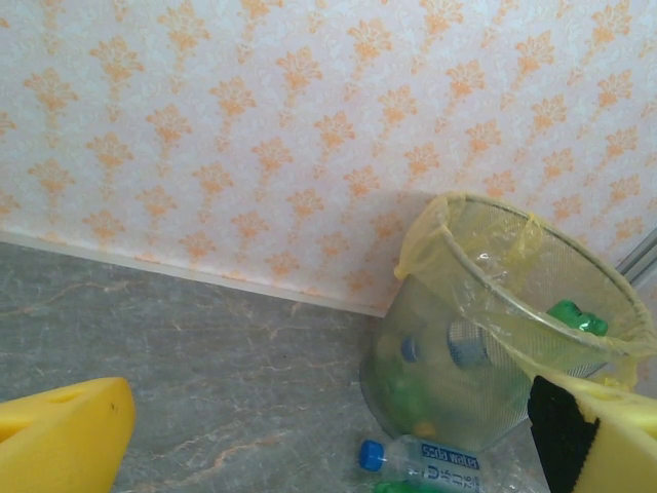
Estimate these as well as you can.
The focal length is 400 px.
- I need to know which of the spot at 516,308 and the loose yellow liner @ 431,231 is farther from the camera.
- The loose yellow liner @ 431,231
- I need to know which of the spot at 32,355 and the spot at 503,306 is farther from the camera.
- The spot at 32,355
- I need to know which of the spot at 309,370 and the spot at 486,394 is farther from the camera.
- The spot at 309,370
